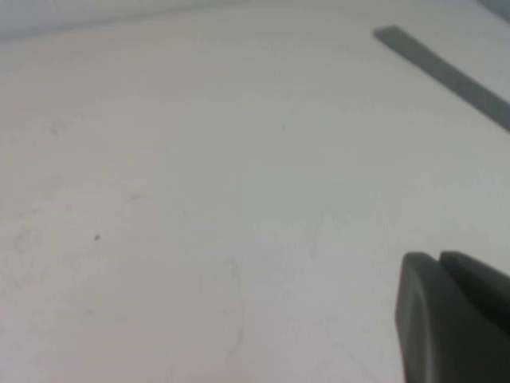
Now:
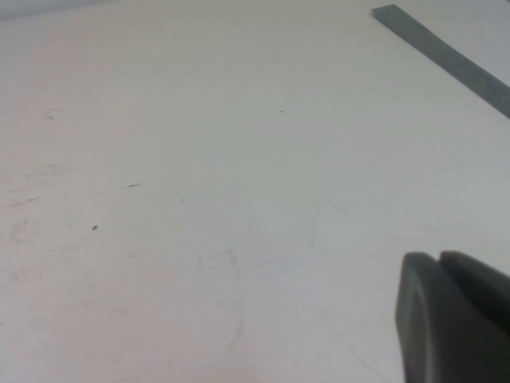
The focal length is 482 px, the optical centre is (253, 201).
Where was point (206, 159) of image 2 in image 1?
[209, 171]
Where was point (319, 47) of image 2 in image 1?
[321, 65]
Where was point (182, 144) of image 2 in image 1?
[184, 157]
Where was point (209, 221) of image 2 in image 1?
[211, 231]
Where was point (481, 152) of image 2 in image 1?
[483, 166]
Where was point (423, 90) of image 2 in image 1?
[424, 106]
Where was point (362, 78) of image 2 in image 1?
[364, 94]
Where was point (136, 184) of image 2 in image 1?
[139, 195]
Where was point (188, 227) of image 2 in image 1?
[190, 237]
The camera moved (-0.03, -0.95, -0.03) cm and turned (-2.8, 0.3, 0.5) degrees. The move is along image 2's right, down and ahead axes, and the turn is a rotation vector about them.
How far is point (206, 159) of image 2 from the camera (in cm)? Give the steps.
Match in image 1: (209, 171)
Lens distortion: small
Corrected for the turn = (209, 171) rotated by (2.8, -0.3, -0.5) degrees = (206, 148)
Shift in y = 148 - 159 = -11 px
Pixels from centre = 148 - 201 = -53 px
Depth = (focal length × move down - pixels from centre × move ahead) / shift = (482 × (-0.95) - (-53) × (-0.03)) / (-11) = (-457.9 - 1.59) / (-11) = -459.49 / (-11) = 41.8 cm
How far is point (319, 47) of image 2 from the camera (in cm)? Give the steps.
Match in image 1: (321, 65)
Lens distortion: small
Corrected for the turn = (321, 65) rotated by (2.8, -0.3, -0.5) degrees = (318, 39)
Shift in y = 39 - 47 = -8 px, too small to triangulate
Estimated depth ≈ 54.8 cm
